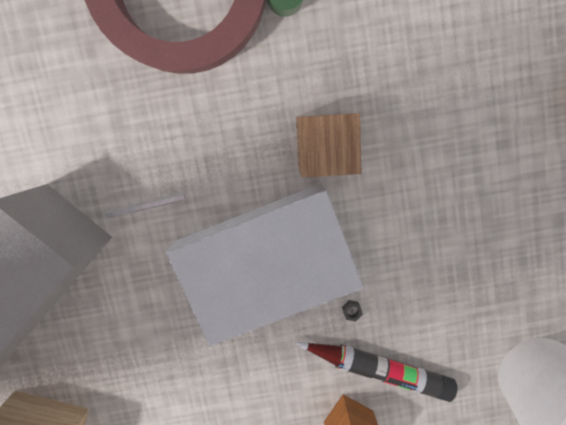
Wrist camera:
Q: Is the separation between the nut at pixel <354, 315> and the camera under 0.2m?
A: no
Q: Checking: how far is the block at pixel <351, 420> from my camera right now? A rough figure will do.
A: about 0.32m
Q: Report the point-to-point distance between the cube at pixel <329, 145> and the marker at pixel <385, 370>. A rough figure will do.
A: about 0.17m
